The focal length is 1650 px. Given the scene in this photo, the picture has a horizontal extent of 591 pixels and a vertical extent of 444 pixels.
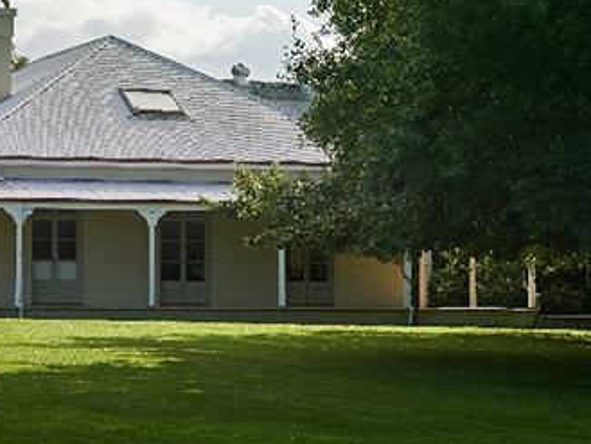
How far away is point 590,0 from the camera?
1659 cm

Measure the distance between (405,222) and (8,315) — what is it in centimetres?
1737

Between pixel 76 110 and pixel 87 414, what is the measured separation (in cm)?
2722

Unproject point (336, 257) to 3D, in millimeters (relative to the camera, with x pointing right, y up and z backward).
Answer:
(953, -832, -38714)

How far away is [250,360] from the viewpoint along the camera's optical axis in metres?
18.9

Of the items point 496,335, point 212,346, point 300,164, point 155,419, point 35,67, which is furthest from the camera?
point 35,67

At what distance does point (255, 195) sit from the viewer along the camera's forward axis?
98.0ft

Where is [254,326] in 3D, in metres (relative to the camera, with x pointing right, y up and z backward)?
(-0.73, -1.83, -29.20)

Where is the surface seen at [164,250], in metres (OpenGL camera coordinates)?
(-2.94, -0.65, -37.07)

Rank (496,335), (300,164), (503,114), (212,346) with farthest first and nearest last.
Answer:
(300,164), (496,335), (212,346), (503,114)

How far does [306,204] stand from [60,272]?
13576mm

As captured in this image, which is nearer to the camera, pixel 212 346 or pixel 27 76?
pixel 212 346

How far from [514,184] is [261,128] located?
23.3 metres

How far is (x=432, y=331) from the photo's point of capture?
100 feet

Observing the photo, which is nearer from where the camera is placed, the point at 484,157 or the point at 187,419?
the point at 187,419

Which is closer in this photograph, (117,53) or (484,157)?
(484,157)

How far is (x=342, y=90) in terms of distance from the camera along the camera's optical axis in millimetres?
21366

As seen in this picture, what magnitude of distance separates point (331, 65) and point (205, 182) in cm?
1493

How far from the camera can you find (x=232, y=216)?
36.8 m

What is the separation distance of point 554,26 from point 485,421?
16.6ft

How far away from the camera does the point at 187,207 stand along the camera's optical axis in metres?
34.8

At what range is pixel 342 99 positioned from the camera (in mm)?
21135

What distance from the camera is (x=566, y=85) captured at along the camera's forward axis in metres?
17.3
